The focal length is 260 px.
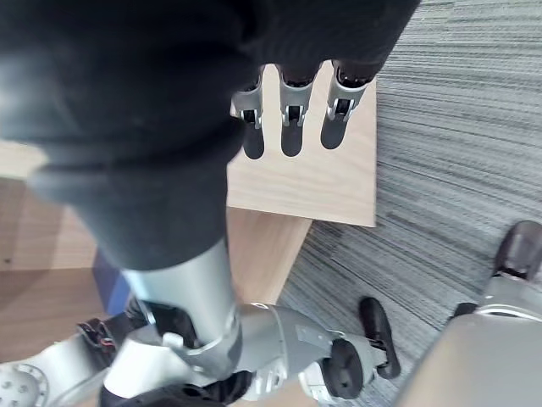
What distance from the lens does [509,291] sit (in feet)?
1.469

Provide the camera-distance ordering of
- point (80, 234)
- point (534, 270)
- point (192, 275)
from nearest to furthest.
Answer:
point (192, 275) → point (534, 270) → point (80, 234)

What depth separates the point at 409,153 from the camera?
652 mm

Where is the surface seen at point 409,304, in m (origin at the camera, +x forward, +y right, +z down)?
(0.625, 0.357, 0.223)

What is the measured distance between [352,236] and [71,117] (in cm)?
74.8

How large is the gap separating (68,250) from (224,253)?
2.628 ft

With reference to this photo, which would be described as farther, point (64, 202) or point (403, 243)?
point (403, 243)

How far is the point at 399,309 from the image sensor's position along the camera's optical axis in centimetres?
64.0

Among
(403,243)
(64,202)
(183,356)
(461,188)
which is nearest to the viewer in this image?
(64,202)

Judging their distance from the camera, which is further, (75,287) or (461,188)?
(75,287)

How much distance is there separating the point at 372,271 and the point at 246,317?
19.82 inches

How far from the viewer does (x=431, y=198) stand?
2.002 feet

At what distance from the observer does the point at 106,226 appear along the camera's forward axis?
9.4 cm

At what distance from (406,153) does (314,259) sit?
1.301 ft

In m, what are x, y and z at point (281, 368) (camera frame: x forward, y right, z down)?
(0.323, 0.024, 0.195)

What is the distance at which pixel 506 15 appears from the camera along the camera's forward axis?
0.525 meters

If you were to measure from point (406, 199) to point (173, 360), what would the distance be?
0.640 metres

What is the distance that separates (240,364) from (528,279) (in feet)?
1.834

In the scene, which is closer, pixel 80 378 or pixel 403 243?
pixel 80 378

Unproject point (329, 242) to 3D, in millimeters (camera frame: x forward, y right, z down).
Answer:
(788, 203, 91)

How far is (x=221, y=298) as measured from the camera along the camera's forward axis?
0.157 meters

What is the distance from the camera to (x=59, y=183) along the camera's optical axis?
7.9 cm

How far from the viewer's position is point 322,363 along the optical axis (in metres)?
0.447
